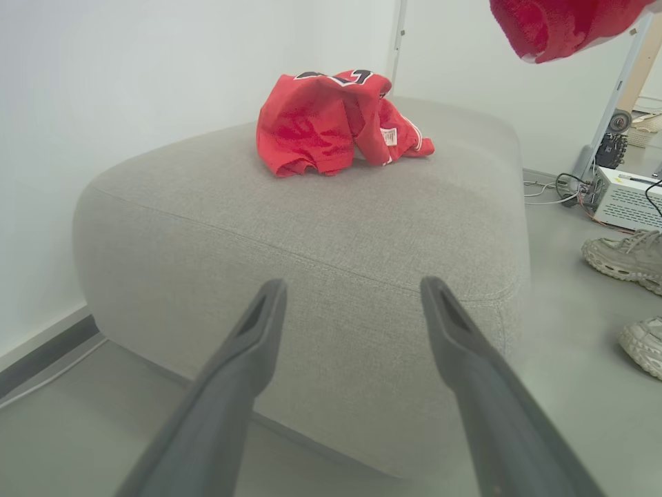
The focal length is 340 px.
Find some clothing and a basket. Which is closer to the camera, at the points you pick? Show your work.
Clothing: at (329, 114), depth ≈ 36.8 cm
Basket: at (642, 133), depth ≈ 209.9 cm
Comparison: 36.8 < 209.9
Closer: clothing
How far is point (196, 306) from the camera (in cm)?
34.6
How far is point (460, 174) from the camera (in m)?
0.439
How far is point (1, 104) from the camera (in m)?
0.381
